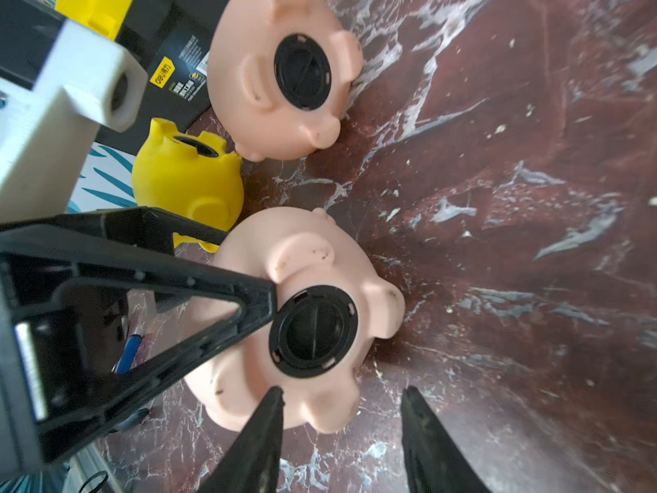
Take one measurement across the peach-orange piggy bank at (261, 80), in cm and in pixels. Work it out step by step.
Actual span ≈ 10.2 cm
Edge pixels: (207, 80), (352, 80)
Apparent span = 352 − 207 = 145 px
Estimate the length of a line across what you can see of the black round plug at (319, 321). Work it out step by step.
Actual span ≈ 4.4 cm
Edge pixels: (288, 375), (338, 288)
Apparent span = √((338 − 288)² + (375 − 288)²) = 100 px
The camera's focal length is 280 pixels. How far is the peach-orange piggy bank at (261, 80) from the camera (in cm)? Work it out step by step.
Distance = focal length × actual span / apparent span = 280 × 10.2 / 145 = 19.7 cm
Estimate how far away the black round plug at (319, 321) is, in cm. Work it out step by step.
Distance = focal length × actual span / apparent span = 280 × 4.4 / 100 = 12.3 cm
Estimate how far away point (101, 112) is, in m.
0.115
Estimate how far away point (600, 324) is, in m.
0.119
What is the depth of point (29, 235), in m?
0.077
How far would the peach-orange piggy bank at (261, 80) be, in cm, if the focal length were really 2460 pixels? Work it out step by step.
Distance = focal length × actual span / apparent span = 2460 × 10.2 / 145 = 173.0 cm
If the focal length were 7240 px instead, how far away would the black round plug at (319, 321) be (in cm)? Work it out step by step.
Distance = focal length × actual span / apparent span = 7240 × 4.4 / 100 = 318.6 cm
